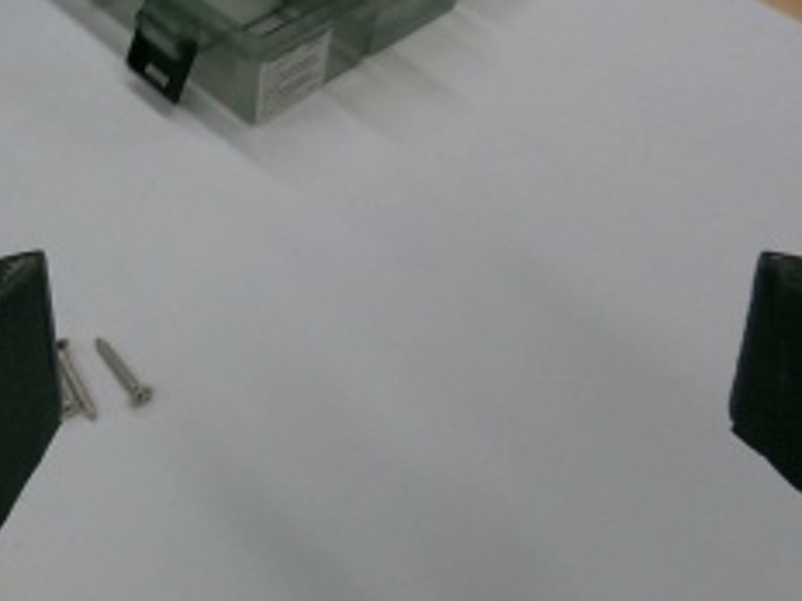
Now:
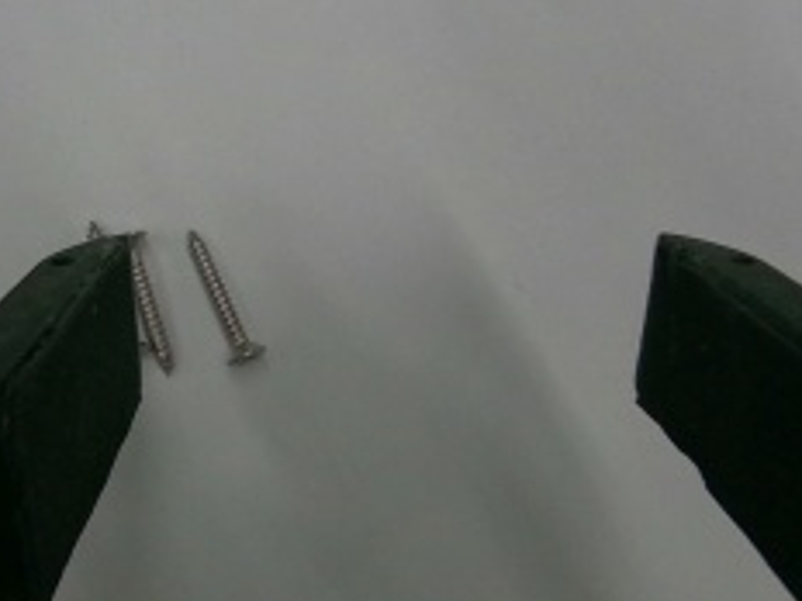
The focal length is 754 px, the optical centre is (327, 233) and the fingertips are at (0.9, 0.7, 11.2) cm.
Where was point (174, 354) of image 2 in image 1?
[97, 408]
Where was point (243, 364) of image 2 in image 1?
[141, 404]
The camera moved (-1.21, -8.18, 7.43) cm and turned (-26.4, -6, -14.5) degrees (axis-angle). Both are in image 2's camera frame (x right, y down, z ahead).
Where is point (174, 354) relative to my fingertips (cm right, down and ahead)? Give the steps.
In image 1: (97, 408)
Lens distortion: small
Without the rotation = (97, 408) rotated by (26.4, 6, 14.5) degrees = (187, 4)
Shift in y = 4 − 354 = -350 px
Pixels from centre = 4 − 233 = -229 px
Depth = (focal length × move down − pixels from centre × move ahead) / shift = (754 × (-8.18) − (-229) × 7.43) / (-350) = (-6167.72 − (-1701.47)) / (-350) = -4466.25 / (-350) = 12.8 cm
Right of the camera = (x − centre x) × depth / focal length = (174 − 327) × 12.8 / 754 = -2.6 cm
Down from the camera = (y − centre y) × depth / focal length = (354 − 233) × 12.8 / 754 = 2.1 cm
From the fingertips = (right, down, depth) − fingertips = (-2.6, 2.1, 12.8) − (0.9, 0.7, 11.2) = (-3.5, 1.4, 1.6) cm
Between the fingers? no
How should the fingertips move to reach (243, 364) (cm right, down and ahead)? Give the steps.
In image 1: (141, 404)
Lens distortion: small
Without the rotation = (141, 404) rotated by (26.4, 6, 14.5) degrees = (229, 11)
Shift in y = 11 − 364 = -353 px
Pixels from centre = 11 − 233 = -222 px
Depth = (focal length × move down − pixels from centre × move ahead) / shift = (754 × (-8.18) − (-222) × 7.43) / (-353) = (-6167.72 − (-1649.46)) / (-353) = -4518.26 / (-353) = 12.8 cm
Right of the camera = (x − centre x) × depth / focal length = (243 − 327) × 12.8 / 754 = -1.4 cm
Down from the camera = (y − centre y) × depth / focal length = (364 − 233) × 12.8 / 754 = 2.2 cm
From the fingertips = (right, down, depth) − fingertips = (-1.4, 2.2, 12.8) − (0.9, 0.7, 11.2) = (-2.3, 1.5, 1.6) cm
Between the fingers? no
